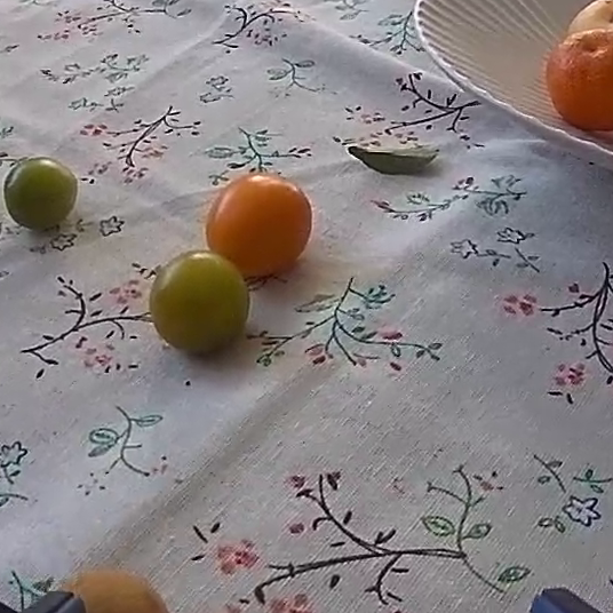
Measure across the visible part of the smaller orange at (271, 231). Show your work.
Physical size ~ 3.3 cm
Endpoints: (220, 190), (300, 255)
Apparent size = sqrt((300 - 220)**2 + (255 - 190)**2) = 103 px
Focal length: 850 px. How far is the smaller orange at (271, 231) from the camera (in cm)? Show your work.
Depth = focal length * physical size / apparent size = 850 * 3.3 / 103 = 27.2 cm
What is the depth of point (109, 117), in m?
0.346
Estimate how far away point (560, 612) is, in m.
0.124
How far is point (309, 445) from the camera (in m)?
0.218
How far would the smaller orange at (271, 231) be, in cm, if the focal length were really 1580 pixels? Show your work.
Depth = focal length * physical size / apparent size = 1580 * 3.3 / 103 = 50.6 cm
